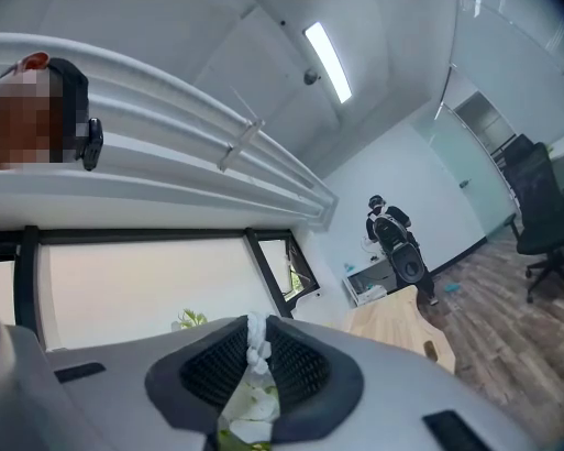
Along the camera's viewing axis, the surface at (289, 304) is 1.5 m out.
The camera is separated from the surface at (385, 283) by 2.1 m.
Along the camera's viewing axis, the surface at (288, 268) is 2.3 m out.
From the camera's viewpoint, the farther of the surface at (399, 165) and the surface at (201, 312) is the surface at (399, 165).
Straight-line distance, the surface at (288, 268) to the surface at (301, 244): 0.4 m.
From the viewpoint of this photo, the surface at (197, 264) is 1.1 m away.
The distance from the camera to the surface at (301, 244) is 2.3 m.
